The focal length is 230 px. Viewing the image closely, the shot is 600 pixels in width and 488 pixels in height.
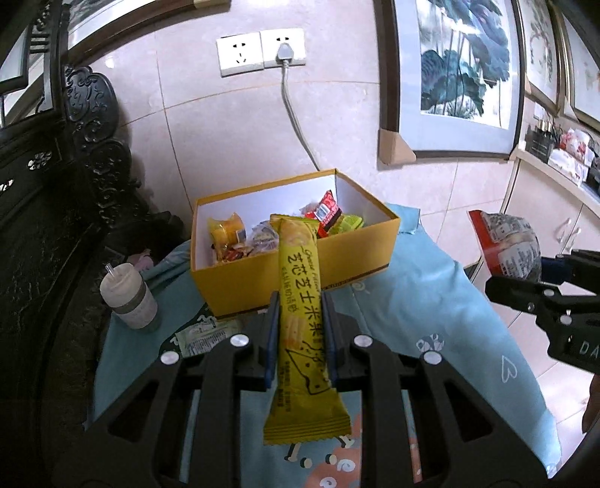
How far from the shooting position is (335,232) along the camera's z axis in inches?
16.99

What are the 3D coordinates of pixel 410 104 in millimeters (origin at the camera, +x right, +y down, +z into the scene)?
(258, -312, 424)

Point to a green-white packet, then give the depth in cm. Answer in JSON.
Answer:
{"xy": [206, 336], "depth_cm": 31.0}

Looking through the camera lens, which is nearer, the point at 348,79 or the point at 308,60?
the point at 308,60

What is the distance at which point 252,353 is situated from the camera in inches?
2.99

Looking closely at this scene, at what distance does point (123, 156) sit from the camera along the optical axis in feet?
1.043

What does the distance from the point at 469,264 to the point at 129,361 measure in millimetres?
1417

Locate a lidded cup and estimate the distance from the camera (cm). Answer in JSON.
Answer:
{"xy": [129, 296], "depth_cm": 27.2}

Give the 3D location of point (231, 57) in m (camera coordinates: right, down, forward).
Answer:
(-0.131, -0.349, 0.326)

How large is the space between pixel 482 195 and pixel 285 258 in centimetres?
96.4

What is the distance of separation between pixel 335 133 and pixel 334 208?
18.4 cm

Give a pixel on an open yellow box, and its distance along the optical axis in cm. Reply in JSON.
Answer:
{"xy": [360, 259], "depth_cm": 36.6}

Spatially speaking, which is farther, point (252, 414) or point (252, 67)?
point (252, 67)

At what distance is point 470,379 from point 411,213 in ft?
1.375

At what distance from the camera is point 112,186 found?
0.341 metres

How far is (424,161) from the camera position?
562 mm

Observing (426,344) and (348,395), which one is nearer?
(348,395)

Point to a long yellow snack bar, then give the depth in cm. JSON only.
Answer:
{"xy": [300, 300], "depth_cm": 10.6}

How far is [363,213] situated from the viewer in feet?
1.466

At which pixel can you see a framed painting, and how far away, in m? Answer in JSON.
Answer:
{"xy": [458, 75], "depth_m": 0.383}

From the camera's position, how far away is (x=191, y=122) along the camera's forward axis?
391 mm

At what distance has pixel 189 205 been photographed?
0.499 m
